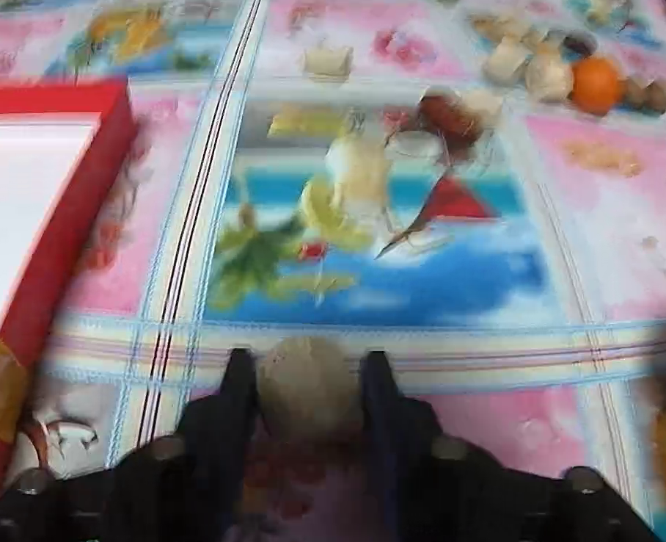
[INFO] camera-nearest of the point at [447, 28] and the point at [178, 474]: the point at [178, 474]
[INFO] the point at [387, 293] depth (from camera): 0.14 m
[INFO] the point at [562, 467] observed depth: 0.11 m
[INFO] the point at [512, 234] camera distance: 0.16 m
[INFO] the point at [432, 187] distance to camera: 0.17 m
[INFO] distance camera to the point at [521, 214]: 0.17 m
